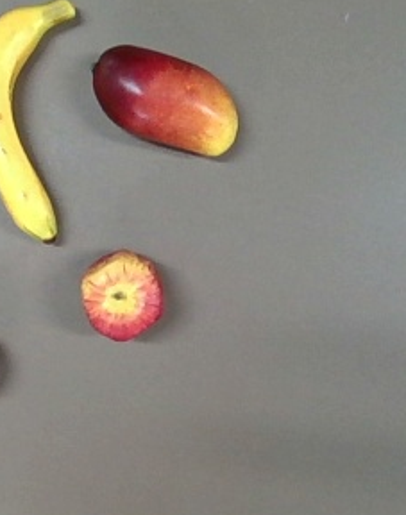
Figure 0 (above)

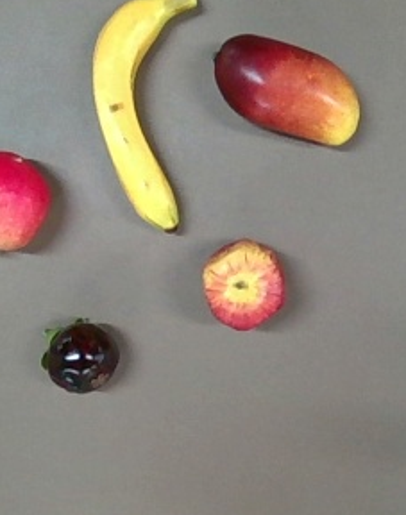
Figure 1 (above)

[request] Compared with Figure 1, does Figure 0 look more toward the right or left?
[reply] Right.
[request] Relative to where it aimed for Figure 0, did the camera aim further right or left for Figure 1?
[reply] Left.
